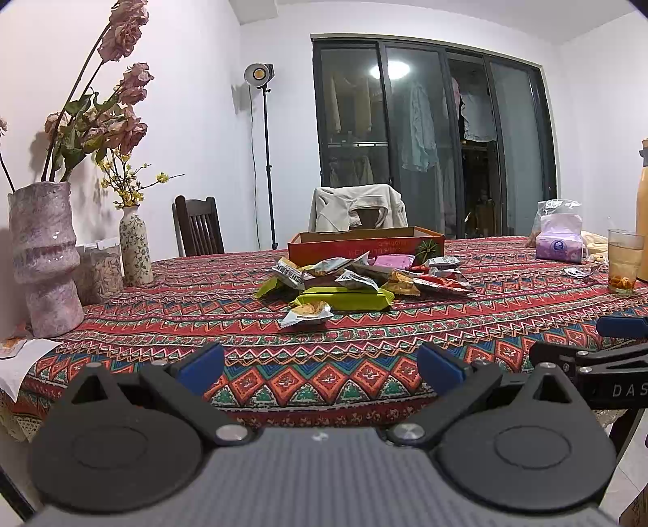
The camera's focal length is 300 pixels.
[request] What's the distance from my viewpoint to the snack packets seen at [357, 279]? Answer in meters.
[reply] about 0.419 m
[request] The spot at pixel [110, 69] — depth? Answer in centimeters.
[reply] about 56.9 cm
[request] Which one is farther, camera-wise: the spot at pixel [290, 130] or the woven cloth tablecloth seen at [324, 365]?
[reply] the spot at pixel [290, 130]
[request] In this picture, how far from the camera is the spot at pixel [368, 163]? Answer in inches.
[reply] about 94.0 in
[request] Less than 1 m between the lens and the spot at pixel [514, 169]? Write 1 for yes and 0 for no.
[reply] 0
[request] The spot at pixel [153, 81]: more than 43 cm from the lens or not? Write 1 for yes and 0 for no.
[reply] 1
